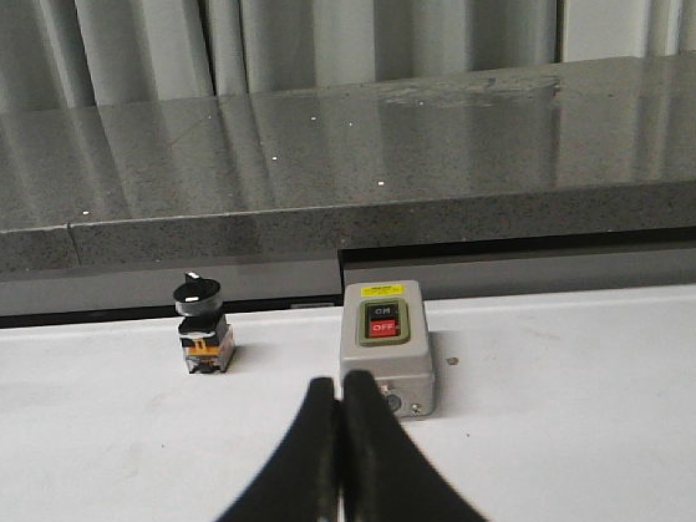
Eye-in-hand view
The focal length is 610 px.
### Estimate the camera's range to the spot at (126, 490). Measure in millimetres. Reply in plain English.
Seen from the camera, the spot at (126, 490) lies at a depth of 362 millimetres.

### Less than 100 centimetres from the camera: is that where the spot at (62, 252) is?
yes

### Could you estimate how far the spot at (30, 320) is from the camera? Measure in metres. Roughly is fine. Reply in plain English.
Along the camera's viewing axis, the spot at (30, 320) is 0.56 metres out.

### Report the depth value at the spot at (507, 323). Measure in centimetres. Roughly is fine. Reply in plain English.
From the lens, the spot at (507, 323) is about 49 centimetres away.

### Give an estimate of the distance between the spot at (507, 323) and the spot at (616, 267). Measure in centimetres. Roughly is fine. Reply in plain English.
The spot at (507, 323) and the spot at (616, 267) are 11 centimetres apart.

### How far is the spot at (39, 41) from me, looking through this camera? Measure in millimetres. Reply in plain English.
Looking through the camera, the spot at (39, 41) is about 1055 millimetres away.

